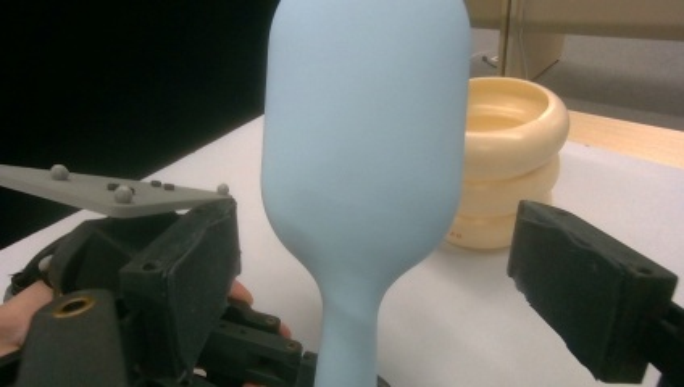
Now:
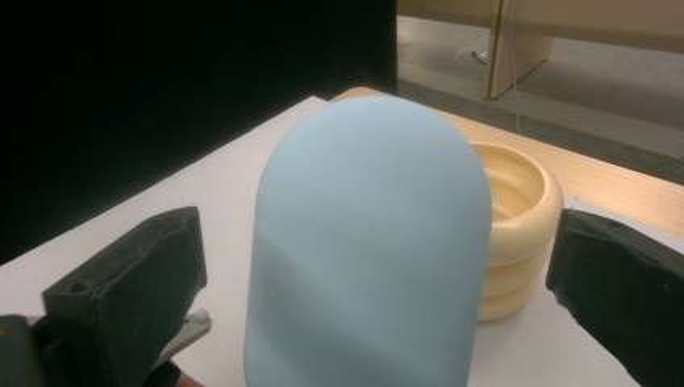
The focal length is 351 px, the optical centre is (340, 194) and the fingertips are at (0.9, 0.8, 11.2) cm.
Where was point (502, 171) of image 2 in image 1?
[506, 106]
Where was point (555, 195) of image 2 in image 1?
[563, 114]
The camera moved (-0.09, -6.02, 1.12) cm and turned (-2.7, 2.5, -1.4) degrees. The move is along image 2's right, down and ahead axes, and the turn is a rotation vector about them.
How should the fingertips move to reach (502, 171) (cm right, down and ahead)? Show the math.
Same point in image 1: (506, 106)
Lens distortion: small
With the camera's turn undone = (506, 106) rotated by (2.7, -2.5, 1.4) degrees = (492, 94)
Parallax in y = 94 - 171 = -77 px
Pixels from centre = 94 - 194 = -100 px
Depth = (focal length * move down - pixels from centre * move ahead) / parallax = (351 * (-6.02) - (-100) * 1.12) / (-77) = (-2113.02 - (-112)) / (-77) = -2001.02 / (-77) = 26.0 cm
Right of the camera = (x - centre x) * depth / focal length = (502 - 340) * 26.0 / 351 = 12.0 cm
Down from the camera = (y - centre y) * depth / focal length = (171 - 194) * 26.0 / 351 = -1.7 cm
Offset = (right, down, depth) - fingertips = (12.0, -1.7, 26.0) - (0.9, 0.8, 11.2) = (11.1, -2.5, 14.8) cm
Is that point where the fingertips would close? no
